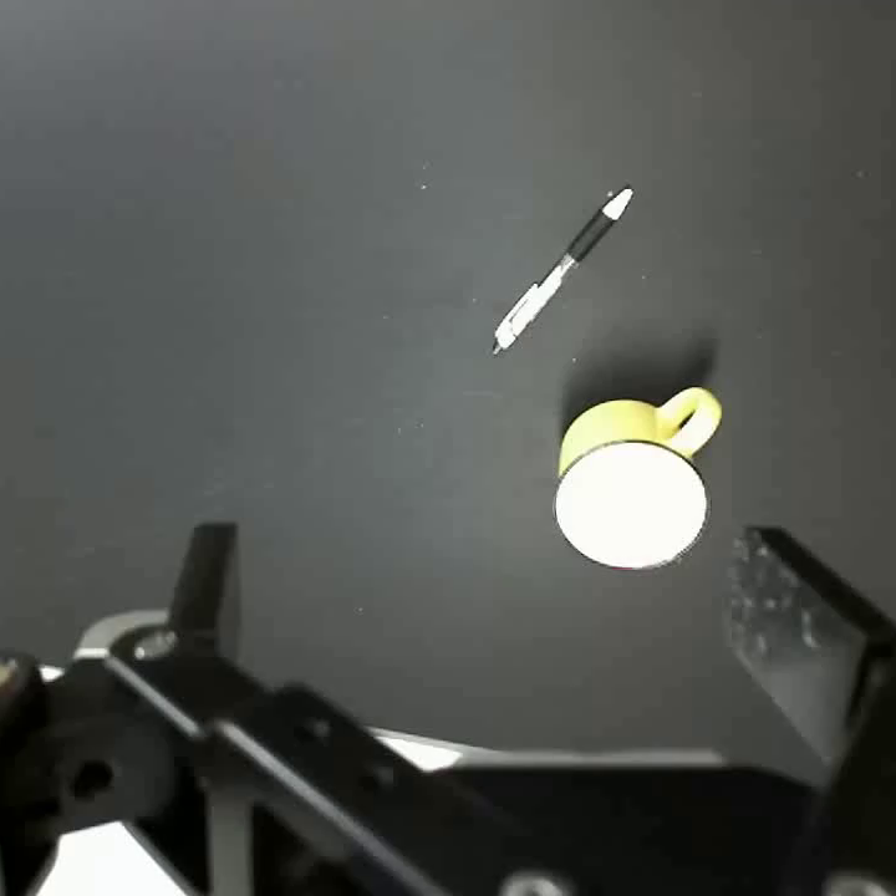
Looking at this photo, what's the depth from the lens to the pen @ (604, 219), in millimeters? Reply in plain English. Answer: The camera sees the pen @ (604, 219) at a depth of 601 millimeters.
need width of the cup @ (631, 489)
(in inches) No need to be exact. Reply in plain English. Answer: The physical width of the cup @ (631, 489) comes out to 3 inches.
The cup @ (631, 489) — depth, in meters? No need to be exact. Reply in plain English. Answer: Relative to the camera, the cup @ (631, 489) sits at a depth of 0.58 meters.
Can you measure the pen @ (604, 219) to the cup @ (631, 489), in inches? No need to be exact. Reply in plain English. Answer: The vector from the pen @ (604, 219) to the cup @ (631, 489) has a length of 7 inches.
